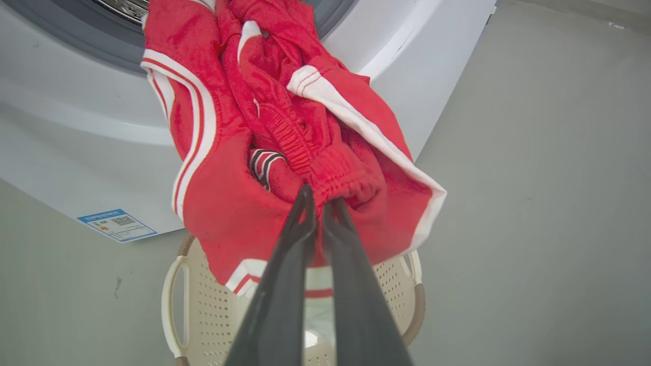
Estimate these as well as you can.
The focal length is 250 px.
Operator: Say the depth of the clothes at (285, 132).
Robot: In this image, the depth of the clothes at (285, 132) is roughly 0.171 meters.
Operator: what's the real distance the spot at (208, 36) to the basket at (203, 315)
Robot: The estimated distance from the basket at (203, 315) to the spot at (208, 36) is 0.352 meters.
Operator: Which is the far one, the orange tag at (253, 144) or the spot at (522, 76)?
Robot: The camera can't see the orange tag from here.
